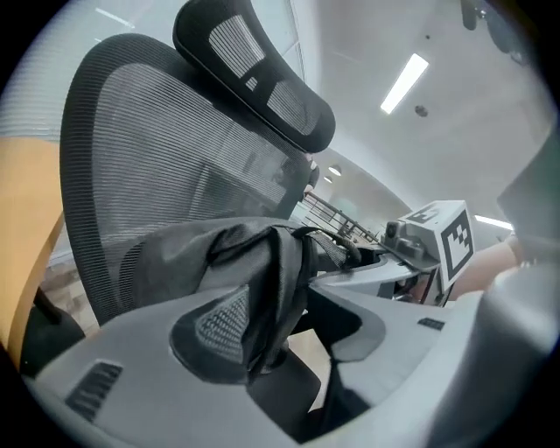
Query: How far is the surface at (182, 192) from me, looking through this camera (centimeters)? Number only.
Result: 19.8
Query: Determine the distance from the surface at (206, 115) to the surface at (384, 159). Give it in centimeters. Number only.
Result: 368.3
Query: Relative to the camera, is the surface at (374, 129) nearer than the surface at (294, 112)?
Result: No
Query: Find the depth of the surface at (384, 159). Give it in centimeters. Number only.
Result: 245.3
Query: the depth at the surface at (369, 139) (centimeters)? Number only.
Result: 244.6
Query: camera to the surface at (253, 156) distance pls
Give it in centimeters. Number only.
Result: 26.6
